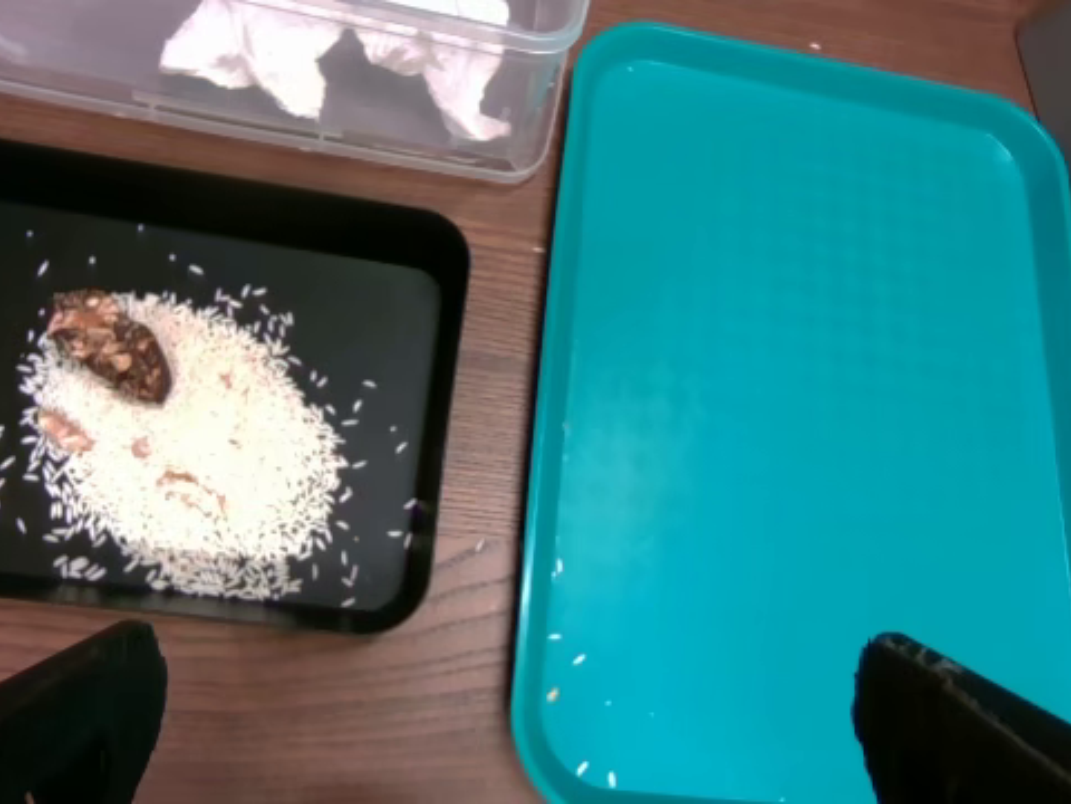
[request] Estimate the width of the small brown food scrap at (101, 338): is it above 5 cm?
[reply] no
[request] To get the small brown food scrap to the horizontal middle of the wrist-camera image, which way does it need to be moved sideways?
[reply] right
